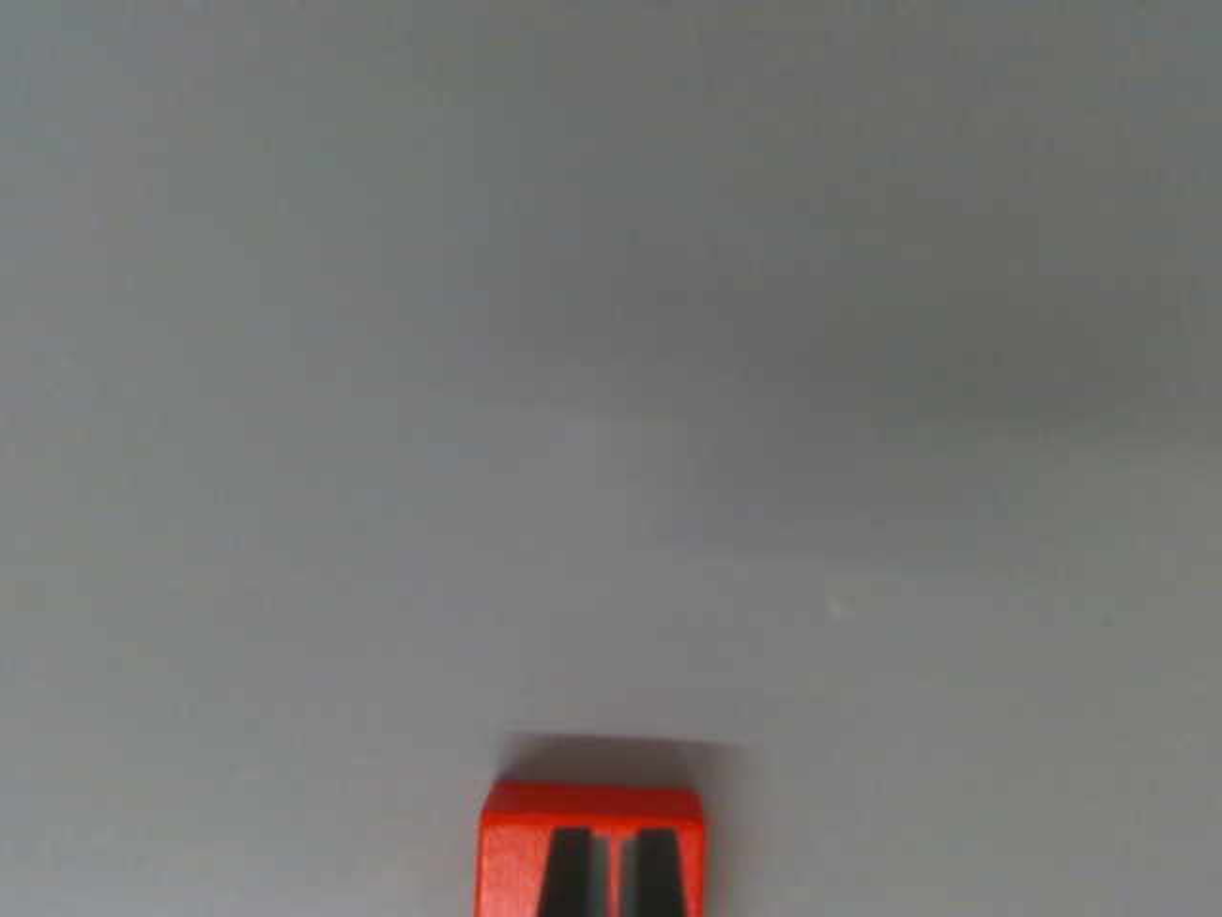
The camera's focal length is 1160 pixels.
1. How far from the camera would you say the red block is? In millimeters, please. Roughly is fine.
226
